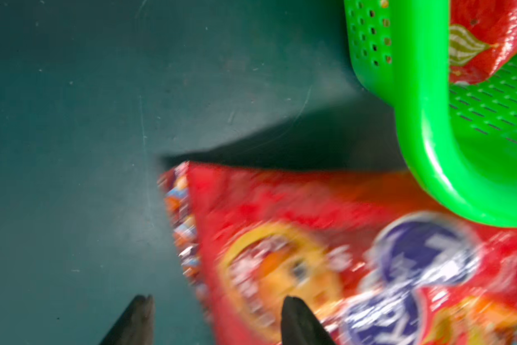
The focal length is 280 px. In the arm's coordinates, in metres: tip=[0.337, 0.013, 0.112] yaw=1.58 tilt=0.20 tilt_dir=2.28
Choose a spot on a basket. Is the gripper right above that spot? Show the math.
Basket: at (512, 145)
Going straight down, the gripper lands at: (197, 193)
Error right in the image ≈ 0.138 m
Error up in the image ≈ 0.042 m
Image right, in the arm's axes = (cos(yaw), sin(yaw)) = (cos(1.58), sin(1.58)) = (-0.009, 1.000)
Image up, in the arm's axes = (-sin(yaw), cos(yaw)) = (-1.000, -0.009)
Move = error right × image right + error up × image up = 0.138 × (-0.009, 1.000) + 0.042 × (-1.000, -0.009) = (-0.043, 0.138) m
Target = tip + move = (0.337, 0.013) + (-0.043, 0.138) = (0.294, 0.151) m
Distance to move = √((-0.043)² + 0.138²) = 0.145 m
Lined up (within 0.02 m)? 0.145 ≥ 0.02, so no
